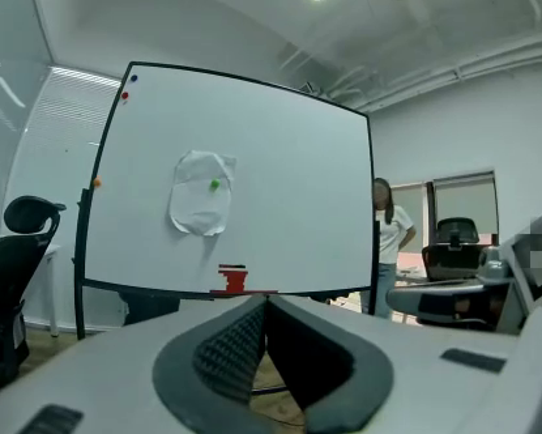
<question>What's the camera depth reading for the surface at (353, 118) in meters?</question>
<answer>0.90</answer>
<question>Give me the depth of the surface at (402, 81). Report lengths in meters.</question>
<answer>1.92</answer>
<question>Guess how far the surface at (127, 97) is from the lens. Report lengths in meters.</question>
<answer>0.59</answer>
